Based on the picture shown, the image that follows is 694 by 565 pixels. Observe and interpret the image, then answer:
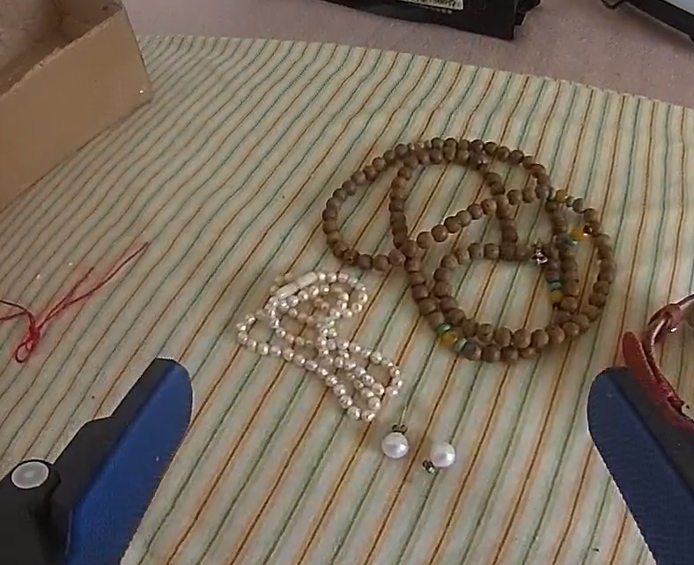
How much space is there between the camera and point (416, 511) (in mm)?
163

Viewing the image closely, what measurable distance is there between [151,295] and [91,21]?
224 millimetres

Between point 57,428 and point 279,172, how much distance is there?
0.15 metres

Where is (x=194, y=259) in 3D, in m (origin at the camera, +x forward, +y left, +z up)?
(0.227, 0.066, 0.009)

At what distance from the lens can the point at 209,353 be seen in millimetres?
202

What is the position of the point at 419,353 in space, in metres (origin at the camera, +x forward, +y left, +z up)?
(0.194, -0.026, -0.026)

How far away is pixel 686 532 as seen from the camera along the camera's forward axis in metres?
0.07

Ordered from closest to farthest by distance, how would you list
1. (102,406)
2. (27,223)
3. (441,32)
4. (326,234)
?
(102,406)
(326,234)
(27,223)
(441,32)

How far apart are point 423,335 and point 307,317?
0.142 feet

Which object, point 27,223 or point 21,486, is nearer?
point 21,486

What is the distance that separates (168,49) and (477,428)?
0.31 m

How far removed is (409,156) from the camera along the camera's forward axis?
0.798 feet

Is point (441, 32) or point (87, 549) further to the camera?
point (441, 32)

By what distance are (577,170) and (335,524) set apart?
0.18m

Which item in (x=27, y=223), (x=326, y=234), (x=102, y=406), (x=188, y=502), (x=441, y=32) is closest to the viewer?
(x=188, y=502)

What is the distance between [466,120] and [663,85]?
0.445ft

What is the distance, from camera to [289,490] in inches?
6.71

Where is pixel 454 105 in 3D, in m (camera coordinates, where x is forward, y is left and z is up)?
(0.266, -0.055, 0.091)

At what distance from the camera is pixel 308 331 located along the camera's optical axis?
0.20m

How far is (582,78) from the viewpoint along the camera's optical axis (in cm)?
28.1

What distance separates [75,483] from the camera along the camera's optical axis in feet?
0.24

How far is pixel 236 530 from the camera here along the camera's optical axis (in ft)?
0.54
